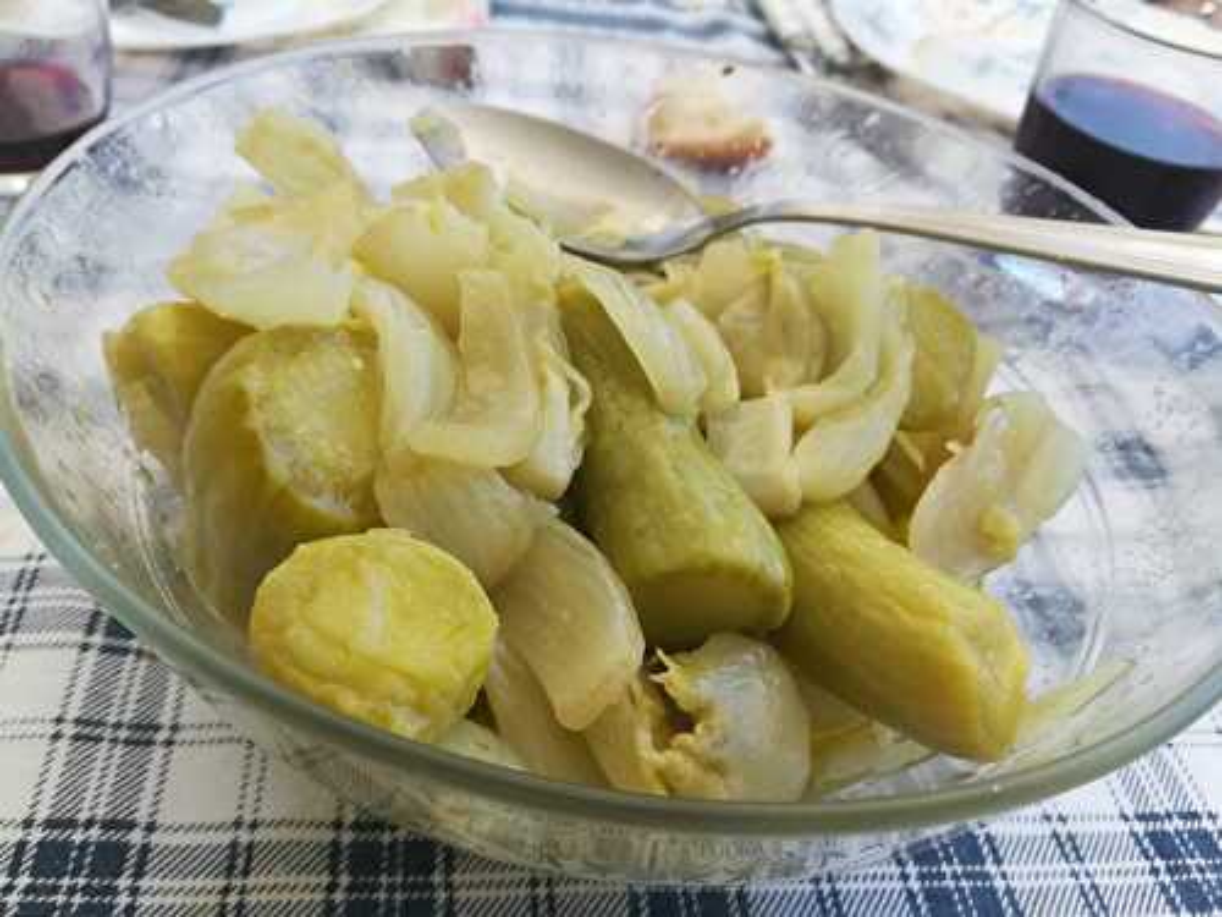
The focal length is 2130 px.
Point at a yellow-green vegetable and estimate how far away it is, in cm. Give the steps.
Location: (668, 504)
Endpoints: (565, 301), (734, 629)
Apparent size = √((734 - 565)² + (629 - 301)²) = 369 px
Actual size ≈ 8.0 cm
Depth = focal length × actual size / apparent size = 2130 × 8.0 / 369 = 46.2 cm
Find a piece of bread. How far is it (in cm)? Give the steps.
Location: (705, 125)
Endpoints: (651, 106), (768, 150)
Apparent size = √((768 - 651)² + (150 - 106)²) = 125 px
Actual size ≈ 4.0 cm
Depth = focal length × actual size / apparent size = 2130 × 4.0 / 125 = 68.2 cm
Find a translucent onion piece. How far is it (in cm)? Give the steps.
Location: (570, 624)
Endpoints: (541, 524), (597, 717)
Apparent size = √((597 - 541)² + (717 - 524)²) = 201 px
Actual size ≈ 4.3 cm
Depth = focal length × actual size / apparent size = 2130 × 4.3 / 201 = 45.6 cm
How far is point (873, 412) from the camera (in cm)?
50.9
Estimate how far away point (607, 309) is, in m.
0.496
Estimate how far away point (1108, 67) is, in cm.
78.4
